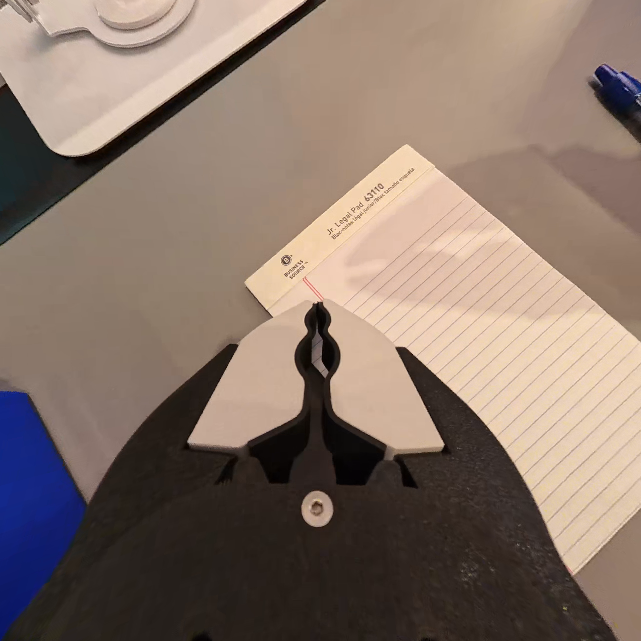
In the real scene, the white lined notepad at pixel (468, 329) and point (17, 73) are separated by 36 centimetres, point to point.
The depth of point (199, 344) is 15 centimetres.
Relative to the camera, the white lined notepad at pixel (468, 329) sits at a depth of 14 centimetres.
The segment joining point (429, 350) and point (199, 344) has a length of 13 centimetres.
